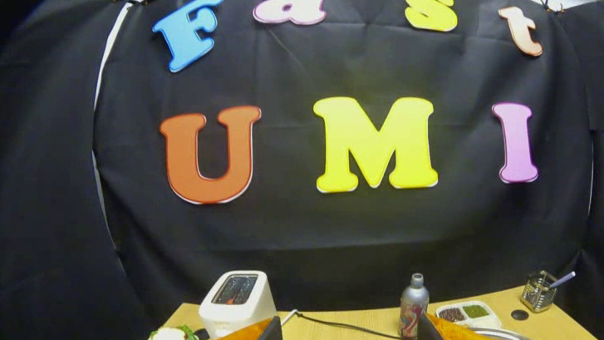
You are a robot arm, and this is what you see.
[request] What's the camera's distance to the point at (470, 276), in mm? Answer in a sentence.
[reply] The point at (470, 276) sits 624 millimeters from the camera.
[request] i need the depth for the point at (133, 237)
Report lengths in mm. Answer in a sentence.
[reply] Seen from the camera, the point at (133, 237) lies at a depth of 707 millimeters.
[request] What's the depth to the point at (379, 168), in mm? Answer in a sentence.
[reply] In camera coordinates, the point at (379, 168) has a depth of 663 millimeters.
